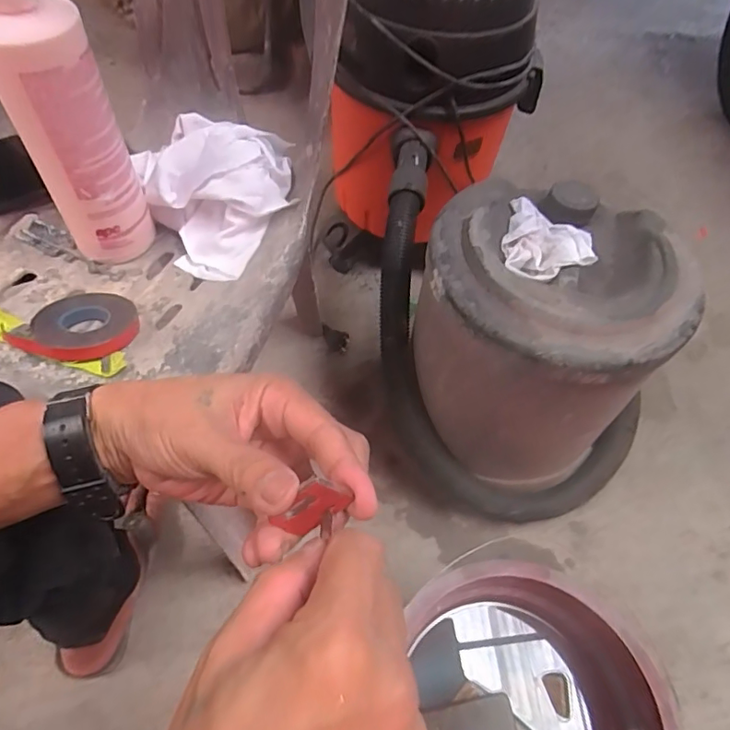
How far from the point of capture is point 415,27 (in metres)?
0.66

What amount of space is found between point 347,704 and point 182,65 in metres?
0.62

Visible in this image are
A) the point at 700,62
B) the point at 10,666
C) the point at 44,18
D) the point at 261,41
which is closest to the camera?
the point at 44,18

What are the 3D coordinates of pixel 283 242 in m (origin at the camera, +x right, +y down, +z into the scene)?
(-0.081, -0.122, 0.525)

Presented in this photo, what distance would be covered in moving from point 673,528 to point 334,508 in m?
0.75

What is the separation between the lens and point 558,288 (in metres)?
0.54

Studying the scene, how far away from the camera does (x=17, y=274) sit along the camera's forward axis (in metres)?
0.51

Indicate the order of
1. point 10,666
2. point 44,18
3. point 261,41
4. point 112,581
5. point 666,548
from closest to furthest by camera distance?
point 44,18 < point 112,581 < point 10,666 < point 666,548 < point 261,41

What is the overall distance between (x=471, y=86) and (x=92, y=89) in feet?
1.60

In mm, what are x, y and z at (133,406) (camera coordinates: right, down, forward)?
(-118, 21, 269)

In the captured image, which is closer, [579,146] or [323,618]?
[323,618]

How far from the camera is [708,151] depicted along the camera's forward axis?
131.6 cm

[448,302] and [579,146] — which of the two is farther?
[579,146]

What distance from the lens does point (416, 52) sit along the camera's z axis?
0.68m

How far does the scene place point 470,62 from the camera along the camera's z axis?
0.69 meters

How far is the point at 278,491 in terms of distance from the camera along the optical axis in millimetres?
220

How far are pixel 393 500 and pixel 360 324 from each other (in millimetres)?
355

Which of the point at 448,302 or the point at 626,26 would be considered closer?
the point at 448,302

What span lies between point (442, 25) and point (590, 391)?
19.11 inches

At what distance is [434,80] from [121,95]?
106.4 centimetres

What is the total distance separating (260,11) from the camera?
1.18 metres

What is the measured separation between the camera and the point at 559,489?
77.1 cm

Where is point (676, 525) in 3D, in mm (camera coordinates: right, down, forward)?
(465, 241, 789)
